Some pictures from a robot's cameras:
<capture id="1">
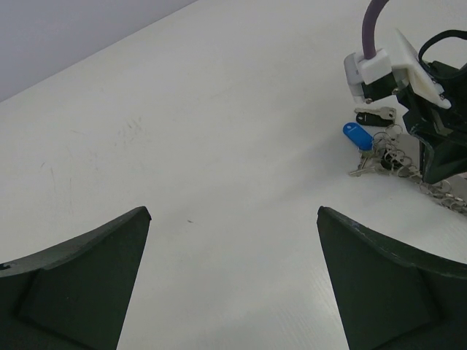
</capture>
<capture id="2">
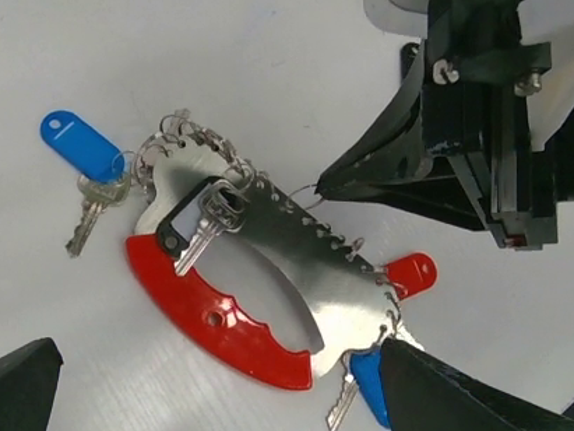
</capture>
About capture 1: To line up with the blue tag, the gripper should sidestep right.
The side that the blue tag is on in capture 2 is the left.
